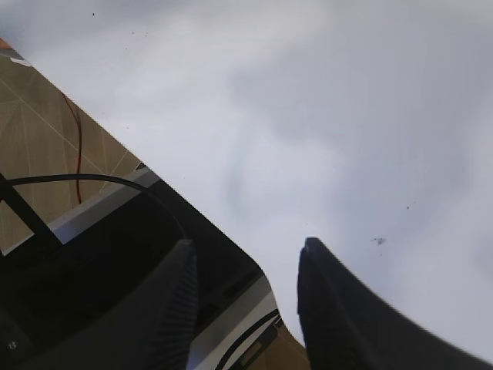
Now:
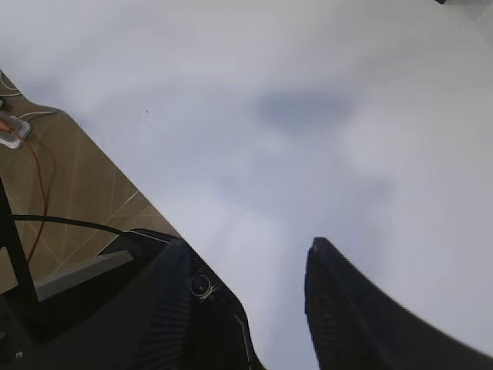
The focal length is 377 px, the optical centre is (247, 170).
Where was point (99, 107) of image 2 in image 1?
[32, 14]
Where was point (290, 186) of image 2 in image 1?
[313, 96]
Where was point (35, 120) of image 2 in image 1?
hidden
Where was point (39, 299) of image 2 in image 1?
[62, 240]
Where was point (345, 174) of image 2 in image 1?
[401, 64]
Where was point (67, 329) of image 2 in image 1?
[94, 271]
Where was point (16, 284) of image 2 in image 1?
[31, 233]
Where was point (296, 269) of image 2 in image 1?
[330, 217]
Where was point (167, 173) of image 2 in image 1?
[136, 98]
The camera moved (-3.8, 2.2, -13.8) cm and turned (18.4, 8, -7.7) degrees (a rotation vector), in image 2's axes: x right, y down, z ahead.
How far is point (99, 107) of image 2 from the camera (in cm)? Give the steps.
In image 1: (32, 14)
Lens distortion: small
Corrected for the turn = (32, 14) rotated by (-18.4, -8, 7.7) degrees = (-5, 106)
Parallax in x = -5 - 99 = -104 px
Pixels from centre = -5 - 247 = -252 px
Depth = (focal length * move right - pixels from centre * move ahead) / parallax = (377 * (-3.8) - (-252) * (-13.8)) / (-104) = (-1432.6 - 3477.6) / (-104) = -4910.2 / (-104) = 47.2 cm
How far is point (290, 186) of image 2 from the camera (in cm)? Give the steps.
In image 1: (313, 96)
Lens distortion: small
Corrected for the turn = (313, 96) rotated by (-18.4, -8, 7.7) degrees = (260, 224)
Parallax in y = 224 - 186 = 38 px
Pixels from centre = 224 - 170 = 54 px
Depth = (focal length * move down - pixels from centre * move ahead) / parallax = (377 * 2.2 - 54 * (-13.8)) / 38 = (829.4 - (-745.2)) / 38 = 1574.6 / 38 = 41.4 cm
